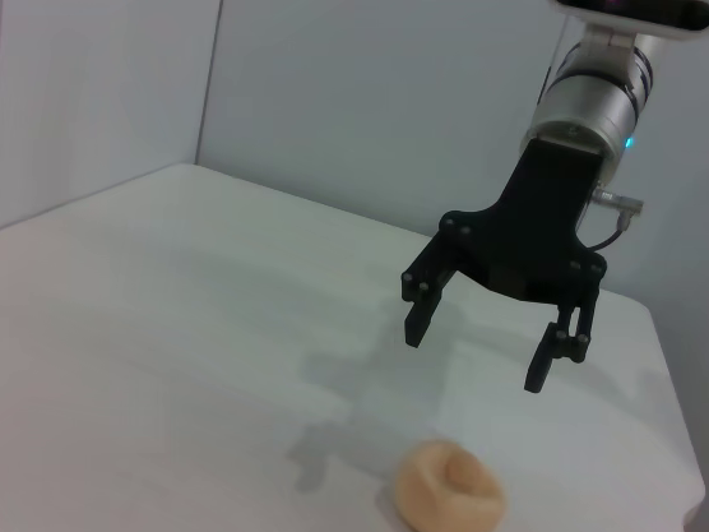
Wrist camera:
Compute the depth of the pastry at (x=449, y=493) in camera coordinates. 409 mm
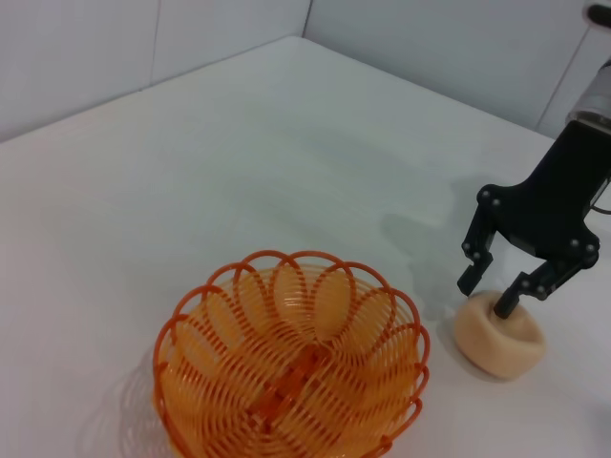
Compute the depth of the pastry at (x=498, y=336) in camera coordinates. 391 mm
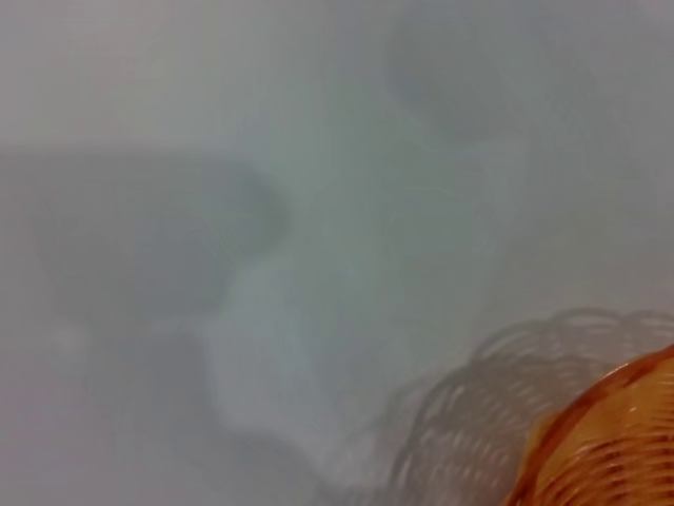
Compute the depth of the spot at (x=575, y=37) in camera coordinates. 252 mm
